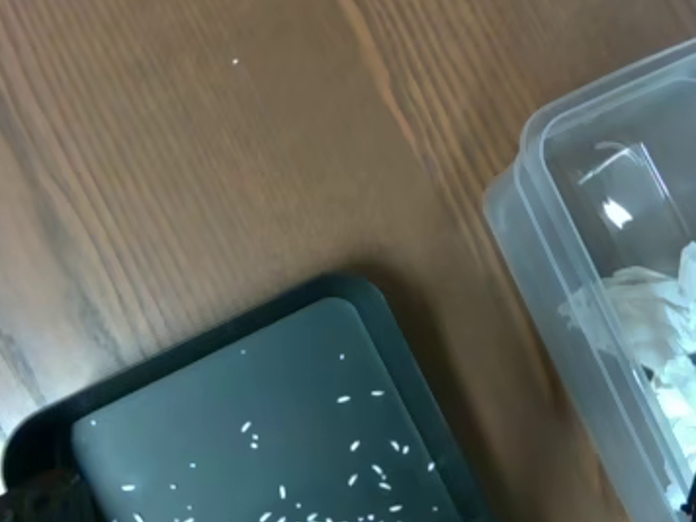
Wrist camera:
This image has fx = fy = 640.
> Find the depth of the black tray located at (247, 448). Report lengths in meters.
0.330 meters
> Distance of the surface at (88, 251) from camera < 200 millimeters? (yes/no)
No
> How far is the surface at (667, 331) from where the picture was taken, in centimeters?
33.0 centimeters
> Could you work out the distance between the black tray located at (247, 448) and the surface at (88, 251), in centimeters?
13.1 centimeters
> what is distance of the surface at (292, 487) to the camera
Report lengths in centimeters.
33.0 centimeters
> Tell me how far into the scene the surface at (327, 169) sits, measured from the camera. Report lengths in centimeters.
35.9 centimeters
